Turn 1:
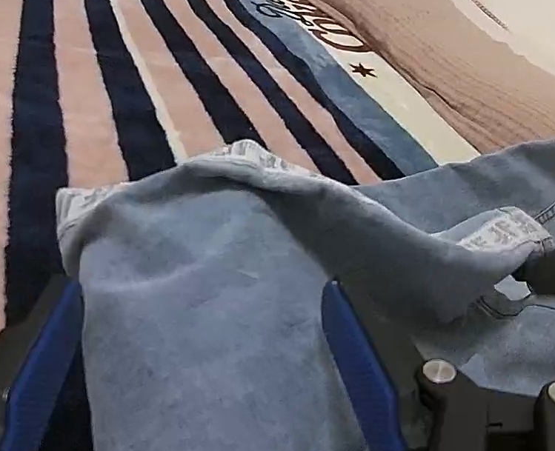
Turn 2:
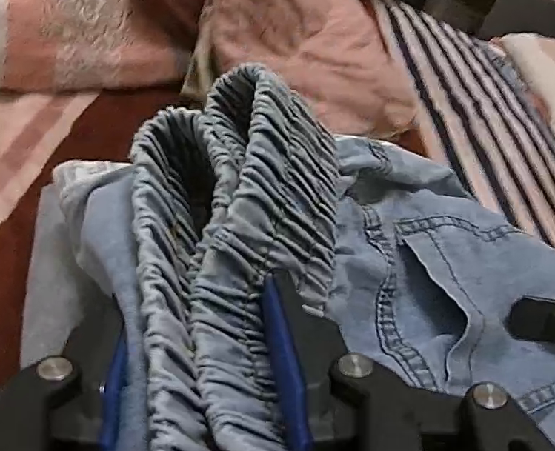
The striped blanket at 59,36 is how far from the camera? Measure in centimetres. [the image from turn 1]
33.0 cm
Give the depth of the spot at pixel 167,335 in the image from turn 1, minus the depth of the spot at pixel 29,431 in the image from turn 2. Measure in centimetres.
5.4 cm
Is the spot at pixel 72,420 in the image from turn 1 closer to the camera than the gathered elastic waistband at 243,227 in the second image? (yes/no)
no
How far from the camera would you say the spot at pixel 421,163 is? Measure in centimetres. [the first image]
40.7 cm
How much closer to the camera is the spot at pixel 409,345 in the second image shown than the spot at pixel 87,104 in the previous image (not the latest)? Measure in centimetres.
10.7 cm
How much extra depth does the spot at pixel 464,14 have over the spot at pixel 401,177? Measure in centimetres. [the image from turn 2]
154.6 cm
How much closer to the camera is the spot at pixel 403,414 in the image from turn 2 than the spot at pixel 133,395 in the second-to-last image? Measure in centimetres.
3.3 cm
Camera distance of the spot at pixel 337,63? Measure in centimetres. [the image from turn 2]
43.1 cm
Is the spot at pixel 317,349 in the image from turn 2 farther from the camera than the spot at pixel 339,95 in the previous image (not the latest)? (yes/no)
no
